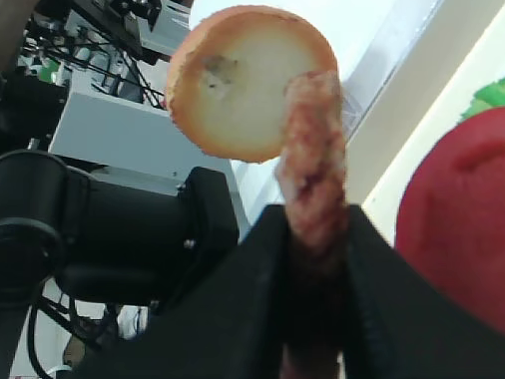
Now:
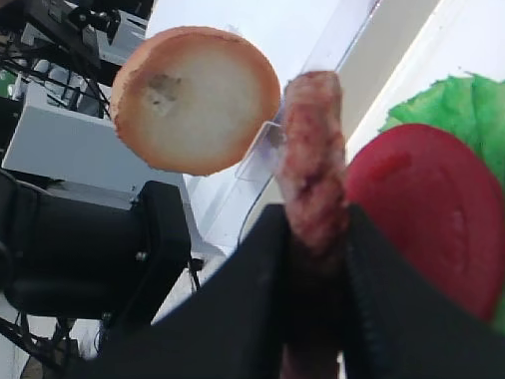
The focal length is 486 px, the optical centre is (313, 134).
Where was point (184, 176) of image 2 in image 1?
[232, 162]
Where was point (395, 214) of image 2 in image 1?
[489, 209]
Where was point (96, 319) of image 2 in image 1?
[144, 306]
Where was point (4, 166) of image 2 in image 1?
[51, 151]
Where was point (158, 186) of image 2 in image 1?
[204, 172]
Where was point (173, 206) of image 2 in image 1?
[220, 194]
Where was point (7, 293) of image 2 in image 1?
[58, 279]
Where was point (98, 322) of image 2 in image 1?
[146, 309]
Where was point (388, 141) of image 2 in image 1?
[477, 126]
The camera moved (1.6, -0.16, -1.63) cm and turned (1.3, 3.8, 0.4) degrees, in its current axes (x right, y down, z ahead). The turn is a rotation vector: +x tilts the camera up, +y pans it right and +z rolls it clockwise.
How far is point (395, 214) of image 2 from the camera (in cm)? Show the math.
Match in image 1: (489, 209)
Lens distortion: small
Without the rotation = (489, 209) rotated by (-1.3, -3.8, -0.4) degrees = (454, 218)
Disparity in x = 454 − 395 = 59 px
Pixels from centre = 454 − 313 = 141 px
Depth = (focal length × move right − pixels from centre × move ahead) ÷ disparity = (486 × 1.6 − 141 × (-1.63)) ÷ 59 = (777.6 − (-229.83)) ÷ 59 = 1007.43 ÷ 59 = 17.1 cm
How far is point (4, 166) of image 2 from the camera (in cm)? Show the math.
Match in image 1: (51, 151)
Lens distortion: small
Without the rotation = (51, 151) rotated by (-1.3, -3.8, -0.4) degrees = (8, 165)
Disparity in x = 8 − 4 = 4 px, too small to triangulate
Depth by eye ≈ 82.4 cm
